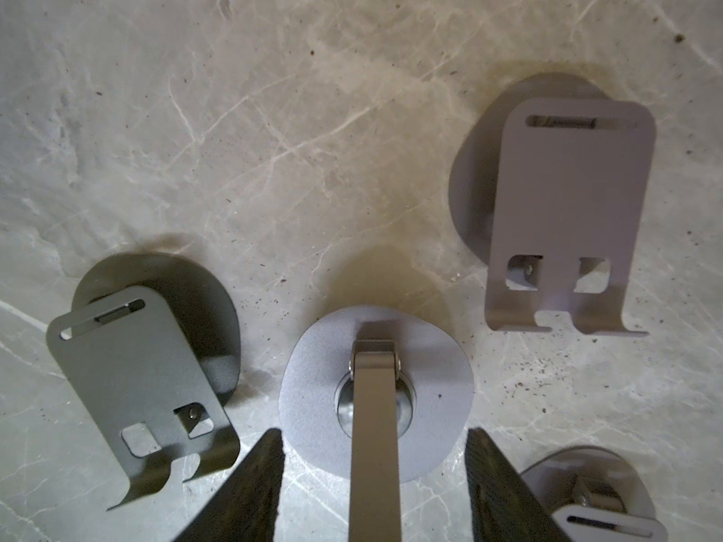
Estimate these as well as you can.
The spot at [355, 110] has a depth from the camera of 137 millimeters.
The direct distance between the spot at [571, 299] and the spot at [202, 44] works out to 190 millimeters.
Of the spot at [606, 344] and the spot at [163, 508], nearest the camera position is the spot at [606, 344].
